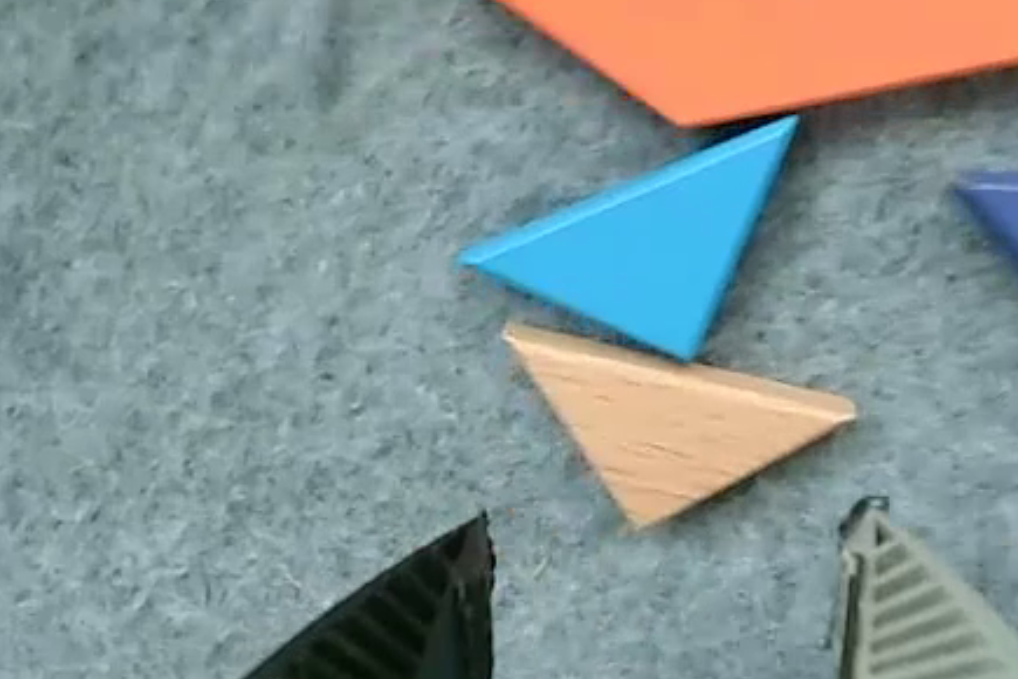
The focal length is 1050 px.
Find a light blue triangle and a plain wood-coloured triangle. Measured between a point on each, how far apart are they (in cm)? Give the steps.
Light blue triangle: at (637, 256), depth ≈ 13.7 cm
Plain wood-coloured triangle: at (670, 431), depth ≈ 14.3 cm
Difference in the image plane ≈ 2.4 cm
Depth difference = 14.3 - 13.7 = 0.6 cm
Total distance = sqrt(difference in the image plane^2 + depth difference^2) = sqrt(2.4^2 + 0.6^2) = 2.5 cm
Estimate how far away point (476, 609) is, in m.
0.119
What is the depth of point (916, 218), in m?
0.140
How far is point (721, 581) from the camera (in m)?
0.160
